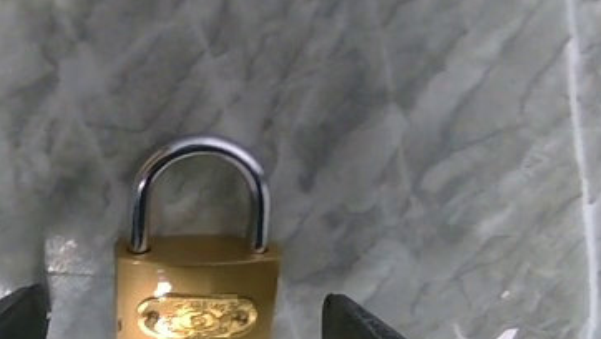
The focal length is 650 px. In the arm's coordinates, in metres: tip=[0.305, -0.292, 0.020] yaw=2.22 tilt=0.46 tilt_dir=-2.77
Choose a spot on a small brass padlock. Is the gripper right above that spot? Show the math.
Small brass padlock: pixel (195, 294)
Going straight down, the gripper lands at: (182, 305)
Gap right in the image ≈ 0.001 m
Gap up in the image ≈ 0.005 m
Image right, in the arm's axes = (cos(yaw), sin(yaw)) = (cos(2.22), sin(2.22)) = (-0.605, 0.797)
Image up, in the arm's axes = (-sin(yaw), cos(yaw)) = (-0.797, -0.605)
Move = gap right · image right + gap up · image up = 0.001 · (-0.605, 0.797) + 0.005 · (-0.797, -0.605) = (-0.005, -0.002) m
New position = tip + move = (0.305, -0.292) + (-0.005, -0.002) = (0.300, -0.294) m
Distance to move = √((-0.005)² + (-0.002)²) = 0.005 m
Lined up (within 0.02 m)? 0.005 < 0.02, so yes
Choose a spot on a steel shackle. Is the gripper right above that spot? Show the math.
Steel shackle: pixel (195, 145)
Going straight down, the gripper lands at: (182, 305)
Gap right in the image ≈ 0.004 m
Gap up in the image ≈ 0.036 m
Image right, in the arm's axes = (cos(yaw), sin(yaw)) = (cos(2.22), sin(2.22)) = (-0.605, 0.797)
Image up, in the arm's axes = (-sin(yaw), cos(yaw)) = (-0.797, -0.605)
Move = gap right · image right + gap up · image up = 0.004 · (-0.605, 0.797) + 0.036 · (-0.797, -0.605) = (-0.031, -0.019) m
New position = tip + move = (0.305, -0.292) + (-0.031, -0.019) = (0.274, -0.311) m
Distance to move = √((-0.031)² + (-0.019)²) = 0.036 m
Lined up (within 0.02 m)? 0.036 ≥ 0.02, so no
